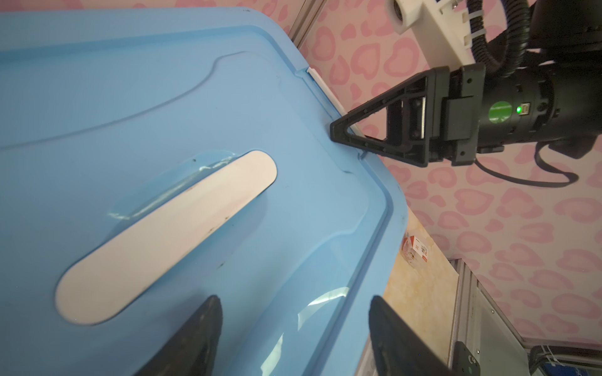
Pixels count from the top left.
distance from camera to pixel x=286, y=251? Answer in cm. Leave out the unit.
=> 12.6
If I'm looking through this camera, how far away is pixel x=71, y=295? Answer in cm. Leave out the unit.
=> 7.6
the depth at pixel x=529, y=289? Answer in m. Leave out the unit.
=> 0.526
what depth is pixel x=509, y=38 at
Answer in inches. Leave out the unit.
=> 5.4
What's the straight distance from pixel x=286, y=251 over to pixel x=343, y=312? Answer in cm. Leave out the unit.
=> 5.2
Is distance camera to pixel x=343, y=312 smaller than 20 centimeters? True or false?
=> True
